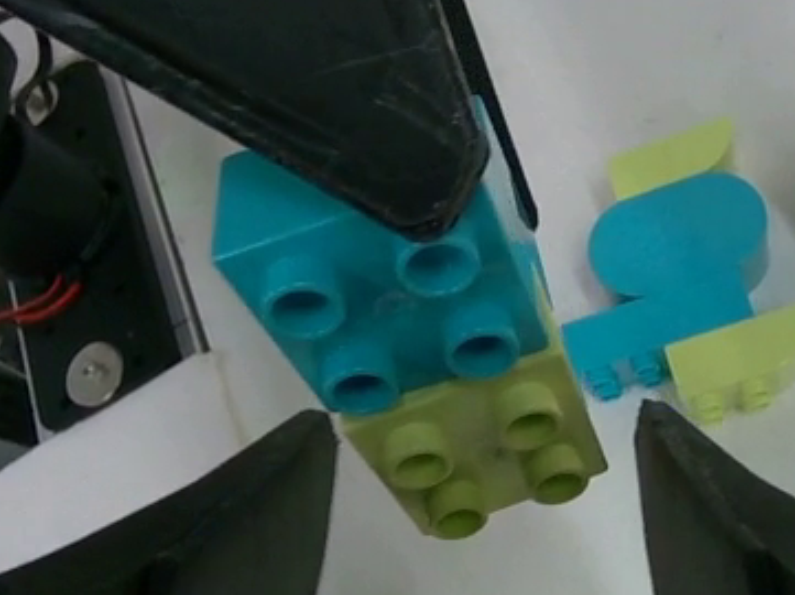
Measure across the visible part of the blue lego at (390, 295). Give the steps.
Physical size: about 3.8 cm
Edge pixels: (221, 273), (536, 314)
Size in the image = sqrt((536 - 221)^2 + (314 - 273)^2) = 318 px
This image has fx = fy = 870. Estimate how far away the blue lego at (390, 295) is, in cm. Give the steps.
Distance from the camera = focal length * physical size / size in the image = 870 * 3.8 / 318 = 10.4 cm
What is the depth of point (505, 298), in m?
0.107
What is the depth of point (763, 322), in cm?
28.2
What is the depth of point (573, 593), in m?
0.302
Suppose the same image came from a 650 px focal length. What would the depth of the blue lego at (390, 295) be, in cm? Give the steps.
Distance from the camera = focal length * physical size / size in the image = 650 * 3.8 / 318 = 7.8 cm
